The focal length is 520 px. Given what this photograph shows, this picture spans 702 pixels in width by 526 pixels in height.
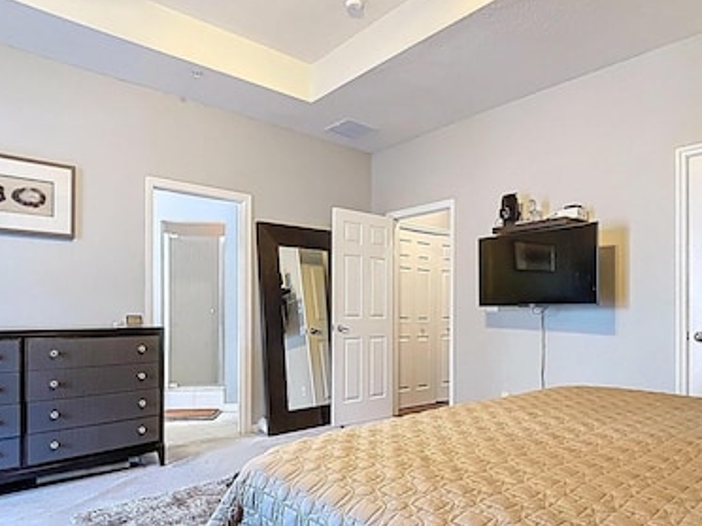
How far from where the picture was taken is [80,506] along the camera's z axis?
2.76 metres

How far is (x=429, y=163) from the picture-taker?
5.07 m

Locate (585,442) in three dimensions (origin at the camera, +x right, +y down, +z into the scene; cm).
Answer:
(64, 49, 136)

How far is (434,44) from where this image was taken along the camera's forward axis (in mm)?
3435

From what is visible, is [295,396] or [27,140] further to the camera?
[295,396]

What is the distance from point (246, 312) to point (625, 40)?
11.3ft

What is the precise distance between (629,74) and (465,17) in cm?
134

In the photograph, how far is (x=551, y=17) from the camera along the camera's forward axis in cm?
312

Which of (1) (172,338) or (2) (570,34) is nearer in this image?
(2) (570,34)

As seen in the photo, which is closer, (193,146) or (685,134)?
(685,134)

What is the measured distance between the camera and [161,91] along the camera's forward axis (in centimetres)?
423

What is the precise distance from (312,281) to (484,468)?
3986mm

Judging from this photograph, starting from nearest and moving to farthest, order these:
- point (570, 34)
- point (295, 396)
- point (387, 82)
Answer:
point (570, 34) < point (387, 82) < point (295, 396)

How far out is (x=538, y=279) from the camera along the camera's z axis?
3816 millimetres

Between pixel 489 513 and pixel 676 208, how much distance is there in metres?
3.17

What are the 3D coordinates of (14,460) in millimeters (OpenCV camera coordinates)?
(-1888, 1127, 2911)

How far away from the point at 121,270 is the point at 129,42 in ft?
5.08

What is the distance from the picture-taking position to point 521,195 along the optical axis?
13.8 ft

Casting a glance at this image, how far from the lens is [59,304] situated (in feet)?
11.9

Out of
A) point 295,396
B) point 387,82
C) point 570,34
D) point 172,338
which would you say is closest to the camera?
point 570,34

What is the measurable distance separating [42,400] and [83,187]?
5.05 feet

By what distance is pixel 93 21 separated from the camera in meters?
3.34

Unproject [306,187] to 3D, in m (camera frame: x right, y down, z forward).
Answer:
(-0.41, -0.70, 5.11)
